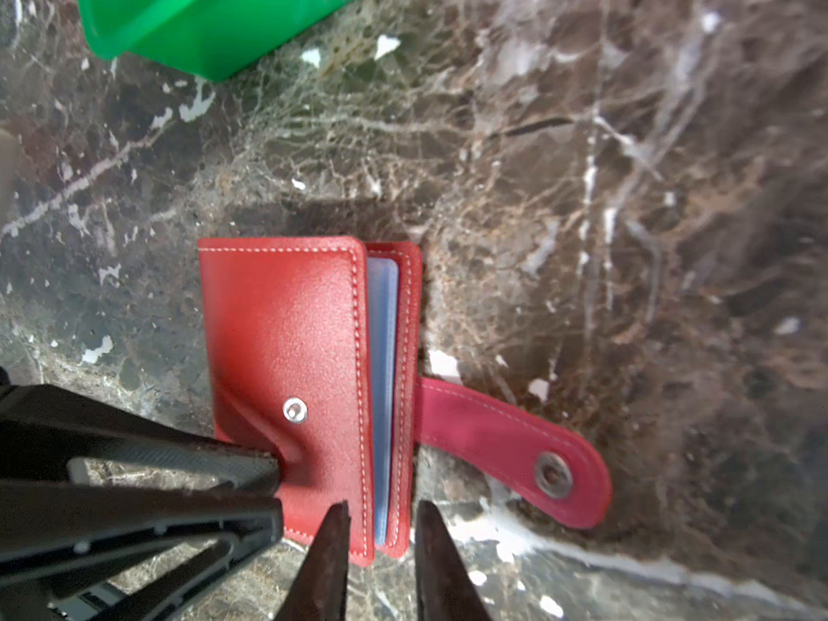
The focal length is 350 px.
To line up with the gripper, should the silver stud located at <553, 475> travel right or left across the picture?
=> left
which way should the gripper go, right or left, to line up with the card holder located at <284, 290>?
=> left
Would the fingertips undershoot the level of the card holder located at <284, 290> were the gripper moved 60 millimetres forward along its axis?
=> no
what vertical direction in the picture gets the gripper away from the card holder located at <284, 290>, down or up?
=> down
